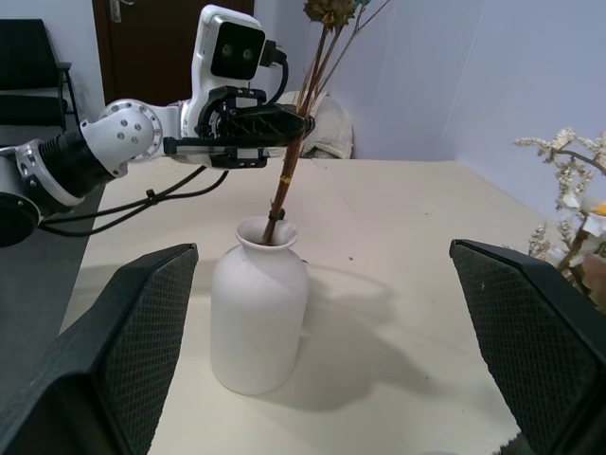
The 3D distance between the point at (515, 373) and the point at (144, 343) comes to 7.3 centimeters.
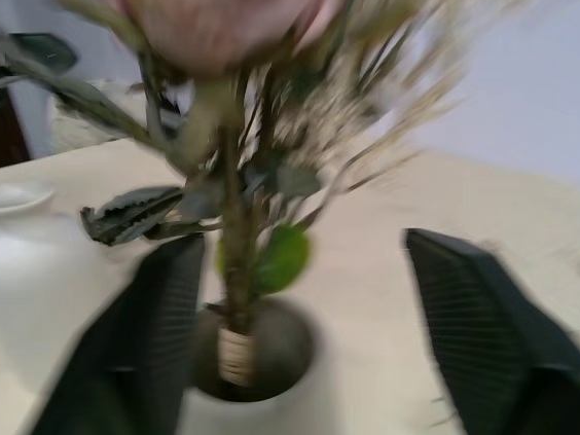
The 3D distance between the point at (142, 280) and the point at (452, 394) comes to 6.3 centimeters.
